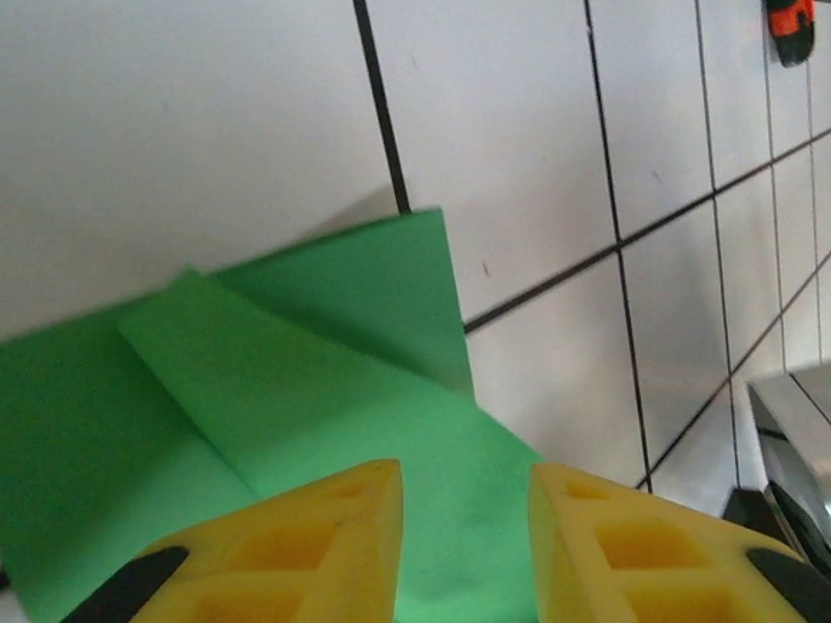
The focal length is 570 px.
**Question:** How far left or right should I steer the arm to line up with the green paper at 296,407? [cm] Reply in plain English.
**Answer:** From here, 3.4 centimeters left.

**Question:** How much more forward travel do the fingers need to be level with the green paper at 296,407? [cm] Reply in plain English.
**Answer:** Roughly 2.4 centimeters.

